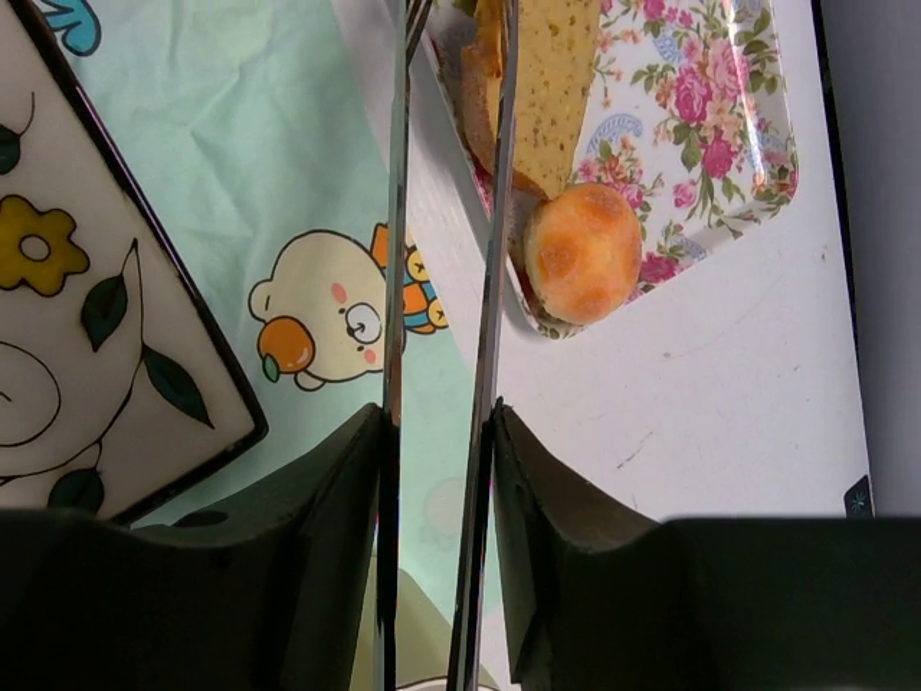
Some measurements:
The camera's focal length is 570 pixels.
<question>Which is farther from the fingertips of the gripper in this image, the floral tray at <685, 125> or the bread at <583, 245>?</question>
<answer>floral tray</answer>
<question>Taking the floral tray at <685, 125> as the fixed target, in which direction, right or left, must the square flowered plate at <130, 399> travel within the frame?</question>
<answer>right</answer>
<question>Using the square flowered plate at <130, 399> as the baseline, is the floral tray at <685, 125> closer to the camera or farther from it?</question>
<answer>farther</answer>
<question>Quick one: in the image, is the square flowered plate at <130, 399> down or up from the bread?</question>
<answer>down</answer>
